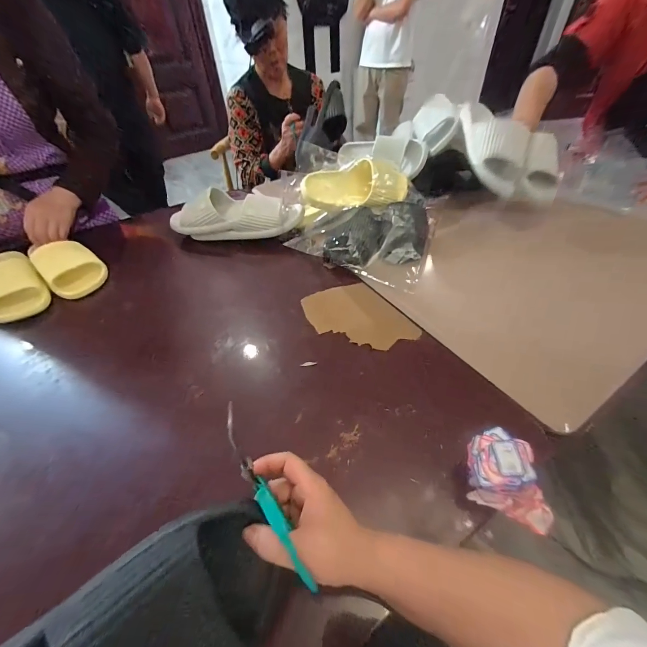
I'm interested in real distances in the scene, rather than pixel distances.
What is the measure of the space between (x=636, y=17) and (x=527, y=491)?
1.055 metres

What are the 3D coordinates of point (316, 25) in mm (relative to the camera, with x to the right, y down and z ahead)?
(-47, -2015, 2108)

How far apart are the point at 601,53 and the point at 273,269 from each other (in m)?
0.963

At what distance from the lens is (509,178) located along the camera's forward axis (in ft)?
2.143

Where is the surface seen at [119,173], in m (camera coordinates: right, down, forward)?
(-1.061, -0.781, 1.620)

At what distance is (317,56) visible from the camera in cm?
224.5

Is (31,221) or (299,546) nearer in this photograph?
(299,546)

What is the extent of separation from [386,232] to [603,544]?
0.996 metres

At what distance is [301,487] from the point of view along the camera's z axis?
270 millimetres

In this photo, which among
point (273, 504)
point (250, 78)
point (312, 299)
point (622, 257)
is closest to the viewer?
point (273, 504)

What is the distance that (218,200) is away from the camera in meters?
0.718

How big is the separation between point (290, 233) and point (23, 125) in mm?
551

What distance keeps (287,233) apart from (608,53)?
896mm

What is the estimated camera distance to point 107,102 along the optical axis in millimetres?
1487

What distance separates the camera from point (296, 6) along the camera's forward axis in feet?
6.567

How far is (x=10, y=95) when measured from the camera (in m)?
0.573

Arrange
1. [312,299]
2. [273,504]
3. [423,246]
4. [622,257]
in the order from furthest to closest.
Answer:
1. [622,257]
2. [423,246]
3. [312,299]
4. [273,504]

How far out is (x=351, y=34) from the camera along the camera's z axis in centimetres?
207.2

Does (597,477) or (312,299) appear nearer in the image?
(312,299)

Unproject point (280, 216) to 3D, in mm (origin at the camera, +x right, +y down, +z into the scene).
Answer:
(-95, -236, 691)

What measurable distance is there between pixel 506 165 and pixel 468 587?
714 mm

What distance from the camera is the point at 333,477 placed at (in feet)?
1.193

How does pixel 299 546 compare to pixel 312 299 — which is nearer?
pixel 299 546
